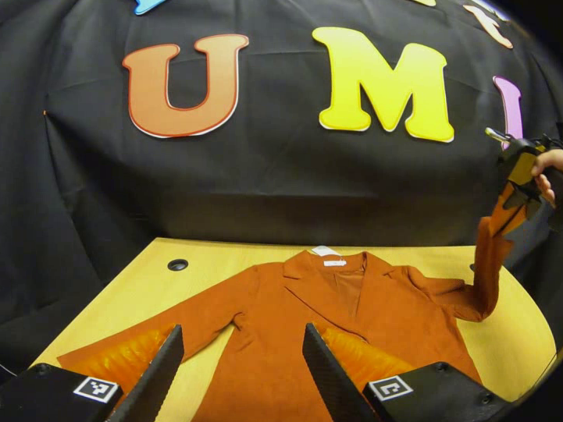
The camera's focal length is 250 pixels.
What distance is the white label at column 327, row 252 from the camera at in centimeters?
I'd estimate 64.5 centimetres.
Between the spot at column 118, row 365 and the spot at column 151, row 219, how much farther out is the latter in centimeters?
58.3 centimetres.
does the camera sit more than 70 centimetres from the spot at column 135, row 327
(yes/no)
no
